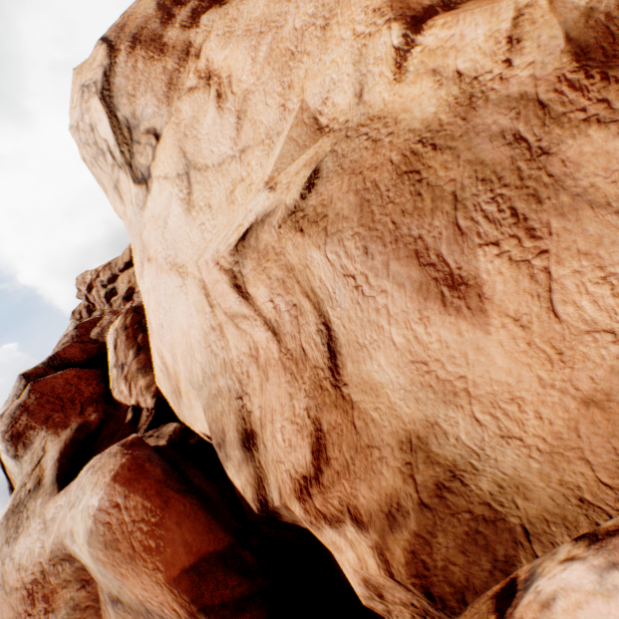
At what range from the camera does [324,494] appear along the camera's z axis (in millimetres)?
3213

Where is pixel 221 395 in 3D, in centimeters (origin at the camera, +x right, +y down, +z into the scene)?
(-116, 113, 419)

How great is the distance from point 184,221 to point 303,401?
398cm

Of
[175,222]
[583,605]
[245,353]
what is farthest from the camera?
[175,222]

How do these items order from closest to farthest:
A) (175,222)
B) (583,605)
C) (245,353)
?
(583,605)
(245,353)
(175,222)

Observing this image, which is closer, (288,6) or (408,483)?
(408,483)

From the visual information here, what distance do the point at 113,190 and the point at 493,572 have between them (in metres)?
10.0

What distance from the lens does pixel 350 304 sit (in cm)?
283

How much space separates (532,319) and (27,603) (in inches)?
340

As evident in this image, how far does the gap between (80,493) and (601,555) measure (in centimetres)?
597

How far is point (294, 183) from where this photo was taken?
11.3 feet

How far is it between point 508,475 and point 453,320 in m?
1.29

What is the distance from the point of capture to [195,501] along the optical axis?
418 centimetres

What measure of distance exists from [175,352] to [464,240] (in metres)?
4.58

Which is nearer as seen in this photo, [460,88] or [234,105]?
[460,88]

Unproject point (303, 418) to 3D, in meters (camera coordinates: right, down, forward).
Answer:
(-0.06, 1.13, 3.31)

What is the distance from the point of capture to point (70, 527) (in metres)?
4.60

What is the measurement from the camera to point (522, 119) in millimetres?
2443

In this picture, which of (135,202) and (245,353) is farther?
(135,202)

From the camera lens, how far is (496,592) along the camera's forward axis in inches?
95.2

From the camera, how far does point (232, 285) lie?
373cm

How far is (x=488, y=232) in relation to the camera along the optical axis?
2.37 m

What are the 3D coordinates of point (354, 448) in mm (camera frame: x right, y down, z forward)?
(428, 1325, 3042)
